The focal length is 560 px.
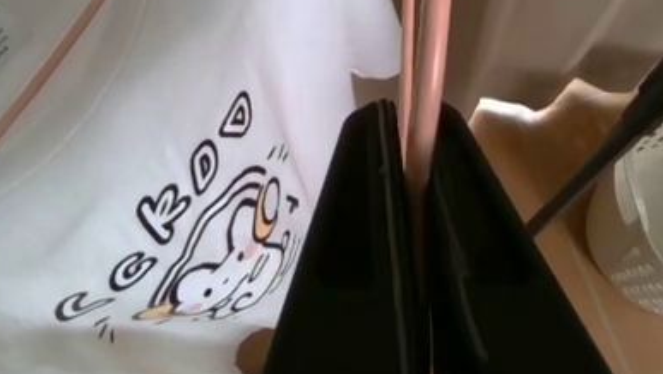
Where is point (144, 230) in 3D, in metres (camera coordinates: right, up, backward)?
(-0.100, -0.023, -0.313)

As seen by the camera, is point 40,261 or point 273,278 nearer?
point 40,261

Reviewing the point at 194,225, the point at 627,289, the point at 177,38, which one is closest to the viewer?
the point at 177,38

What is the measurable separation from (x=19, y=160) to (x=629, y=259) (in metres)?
0.904

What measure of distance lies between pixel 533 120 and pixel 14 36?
44.98 inches

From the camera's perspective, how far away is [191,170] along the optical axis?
33.5 centimetres

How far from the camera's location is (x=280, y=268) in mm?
523

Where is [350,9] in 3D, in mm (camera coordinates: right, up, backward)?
(16, 145, -449)

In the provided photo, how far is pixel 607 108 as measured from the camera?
1.181m

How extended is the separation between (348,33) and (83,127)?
0.918 feet

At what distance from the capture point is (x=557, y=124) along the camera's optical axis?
1186 mm

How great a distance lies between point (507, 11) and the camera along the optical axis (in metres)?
0.805

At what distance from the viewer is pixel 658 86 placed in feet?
1.167

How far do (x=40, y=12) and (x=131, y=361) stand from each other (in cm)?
23.4

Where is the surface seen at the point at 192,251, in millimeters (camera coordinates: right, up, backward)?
(-89, -41, -375)

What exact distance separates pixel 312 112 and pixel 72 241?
24.0 cm

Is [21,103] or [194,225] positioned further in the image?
[194,225]

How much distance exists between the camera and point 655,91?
1.187ft

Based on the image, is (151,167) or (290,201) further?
(290,201)

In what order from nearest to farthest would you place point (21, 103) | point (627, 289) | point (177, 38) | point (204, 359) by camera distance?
point (21, 103), point (177, 38), point (204, 359), point (627, 289)

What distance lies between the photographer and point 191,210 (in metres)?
0.352

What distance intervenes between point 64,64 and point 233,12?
118 mm

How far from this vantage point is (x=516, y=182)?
1149 millimetres
